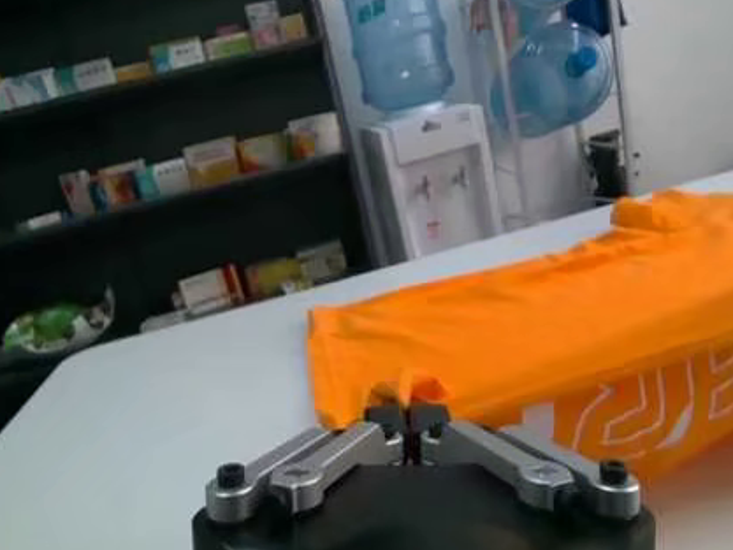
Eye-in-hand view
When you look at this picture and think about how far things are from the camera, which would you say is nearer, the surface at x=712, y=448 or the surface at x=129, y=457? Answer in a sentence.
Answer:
The surface at x=712, y=448 sits closer.
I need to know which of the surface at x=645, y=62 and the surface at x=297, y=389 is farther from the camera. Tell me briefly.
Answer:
The surface at x=645, y=62, by depth.
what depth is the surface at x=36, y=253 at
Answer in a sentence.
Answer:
That's 6.0 feet.
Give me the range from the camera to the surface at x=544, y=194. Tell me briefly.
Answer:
Roughly 6.7 feet.
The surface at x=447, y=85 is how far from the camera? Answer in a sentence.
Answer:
It's about 5.3 feet away.
